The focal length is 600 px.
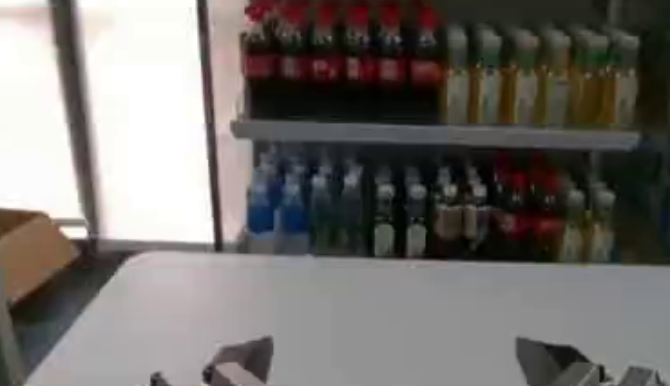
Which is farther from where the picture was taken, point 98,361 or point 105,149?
point 105,149

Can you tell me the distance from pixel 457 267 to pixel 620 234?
3.132 feet

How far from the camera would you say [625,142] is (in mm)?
1257

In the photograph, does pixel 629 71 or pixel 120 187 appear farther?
pixel 120 187

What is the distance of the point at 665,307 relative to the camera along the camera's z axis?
0.499 meters

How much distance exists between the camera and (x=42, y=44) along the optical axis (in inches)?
77.83

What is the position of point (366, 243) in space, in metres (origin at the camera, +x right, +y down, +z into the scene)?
(0.077, 0.120, 1.411)

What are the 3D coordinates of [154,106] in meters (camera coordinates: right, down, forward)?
(-0.594, -0.287, 2.012)

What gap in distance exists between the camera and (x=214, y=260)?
1.899 ft

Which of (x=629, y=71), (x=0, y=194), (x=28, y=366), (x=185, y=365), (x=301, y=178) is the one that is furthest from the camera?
(x=0, y=194)

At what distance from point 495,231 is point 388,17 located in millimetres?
541

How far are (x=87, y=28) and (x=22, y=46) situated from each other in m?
0.236

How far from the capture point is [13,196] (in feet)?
7.163

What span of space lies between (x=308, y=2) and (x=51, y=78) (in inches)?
42.10

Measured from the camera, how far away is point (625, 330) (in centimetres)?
46.6

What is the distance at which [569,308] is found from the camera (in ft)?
1.630

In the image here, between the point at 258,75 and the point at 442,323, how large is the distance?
92.4cm

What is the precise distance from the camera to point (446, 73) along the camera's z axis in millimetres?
1271

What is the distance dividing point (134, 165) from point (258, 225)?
87.5 centimetres

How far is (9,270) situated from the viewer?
5.950 ft

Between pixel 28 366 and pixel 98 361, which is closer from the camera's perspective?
pixel 98 361

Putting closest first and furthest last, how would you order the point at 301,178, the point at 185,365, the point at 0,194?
the point at 185,365 → the point at 301,178 → the point at 0,194

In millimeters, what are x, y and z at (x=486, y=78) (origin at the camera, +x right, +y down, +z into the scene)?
(323, -242, 1260)
